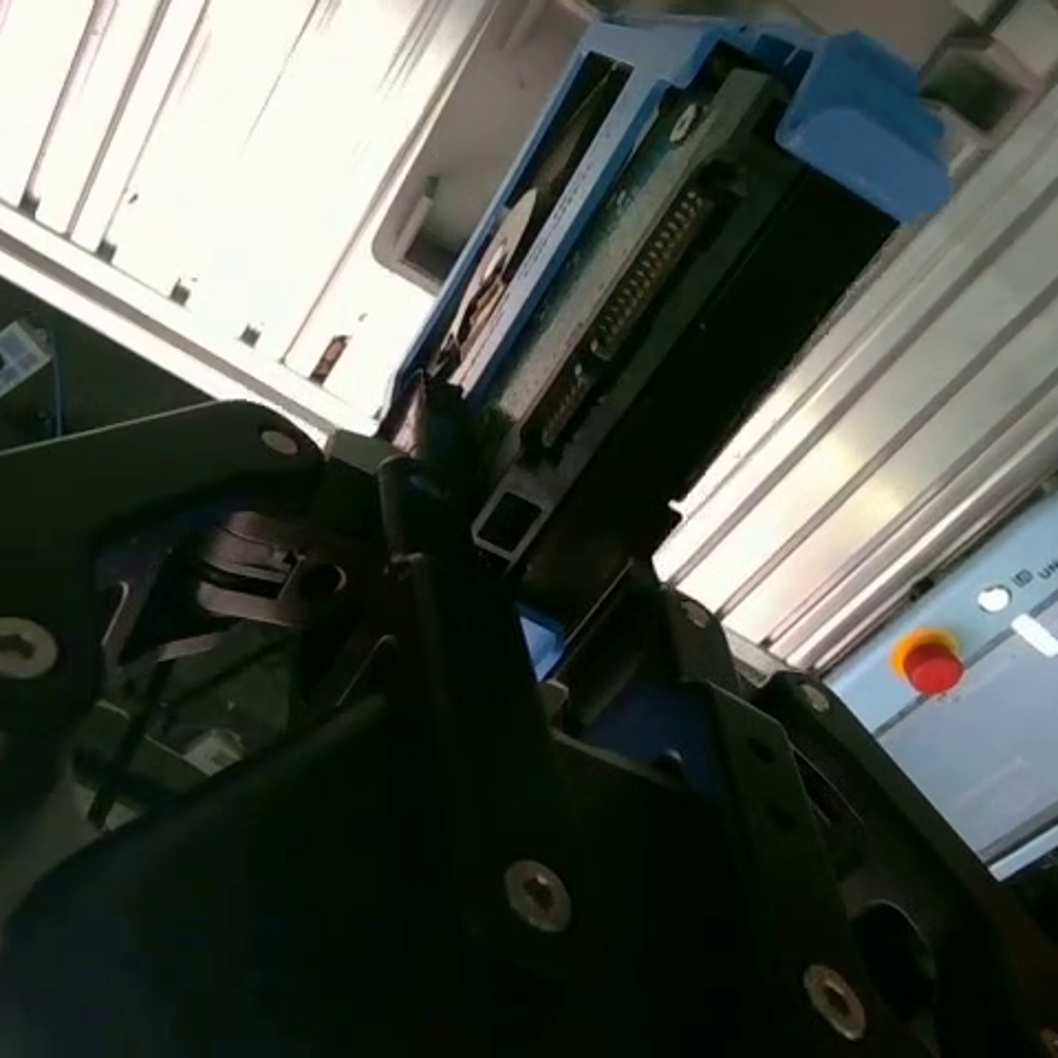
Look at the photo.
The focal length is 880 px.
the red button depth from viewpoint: 0.49 m.
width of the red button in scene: 0.03 m.
